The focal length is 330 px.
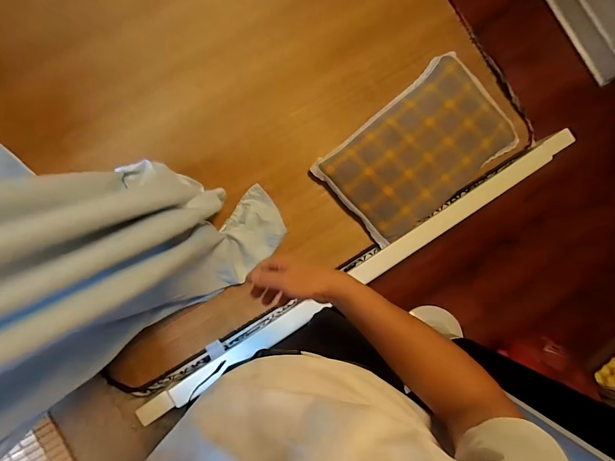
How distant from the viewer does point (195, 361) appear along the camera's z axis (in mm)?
932

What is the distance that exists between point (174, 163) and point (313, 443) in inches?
35.07

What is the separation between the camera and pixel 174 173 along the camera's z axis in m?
0.813

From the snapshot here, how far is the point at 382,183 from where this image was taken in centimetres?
91.5

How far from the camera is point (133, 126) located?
95.8 centimetres

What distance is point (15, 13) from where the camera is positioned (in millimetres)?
939

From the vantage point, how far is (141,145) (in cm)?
94.8

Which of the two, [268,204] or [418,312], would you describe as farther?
[418,312]

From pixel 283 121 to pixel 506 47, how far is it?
4.647 feet

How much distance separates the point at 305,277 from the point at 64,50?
3.363 ft

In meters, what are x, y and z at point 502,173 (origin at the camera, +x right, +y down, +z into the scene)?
(0.610, -0.178, 1.023)

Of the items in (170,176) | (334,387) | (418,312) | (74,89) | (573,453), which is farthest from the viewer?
(418,312)

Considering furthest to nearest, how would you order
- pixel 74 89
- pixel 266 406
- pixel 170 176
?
pixel 74 89 → pixel 170 176 → pixel 266 406

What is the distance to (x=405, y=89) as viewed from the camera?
39.62 inches

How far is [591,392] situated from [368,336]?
4.604ft

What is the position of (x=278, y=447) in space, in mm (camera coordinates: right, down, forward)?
(-23, 173, 261)

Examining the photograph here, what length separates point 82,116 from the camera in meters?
0.928

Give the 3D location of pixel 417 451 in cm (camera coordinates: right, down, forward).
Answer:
(7.8, 15.6, 23.1)

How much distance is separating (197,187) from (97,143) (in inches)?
14.34

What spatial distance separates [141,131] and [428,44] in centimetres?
94.3

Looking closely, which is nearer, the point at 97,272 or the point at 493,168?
the point at 97,272

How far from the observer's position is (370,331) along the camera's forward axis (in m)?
0.429
